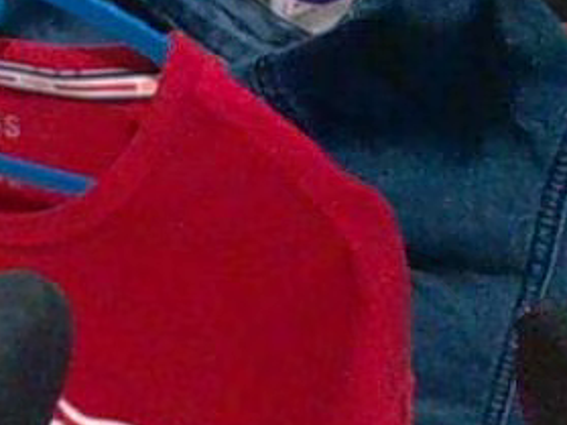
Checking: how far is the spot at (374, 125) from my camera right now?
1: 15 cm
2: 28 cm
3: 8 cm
2
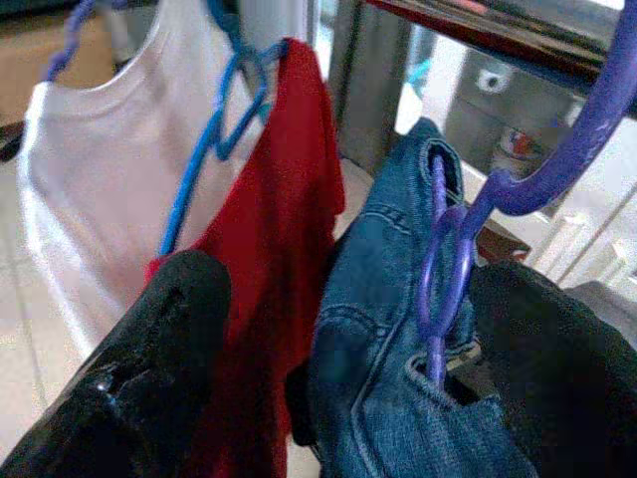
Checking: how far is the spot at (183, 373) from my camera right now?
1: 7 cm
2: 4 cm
1
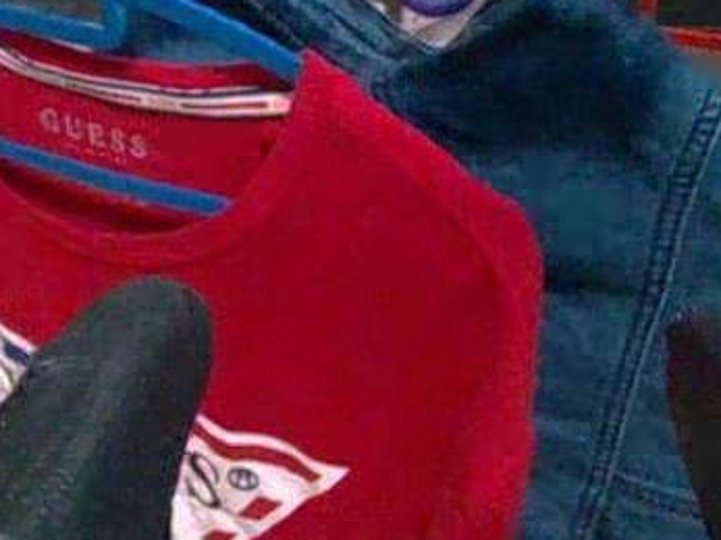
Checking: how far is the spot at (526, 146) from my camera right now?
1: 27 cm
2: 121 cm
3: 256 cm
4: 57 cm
1
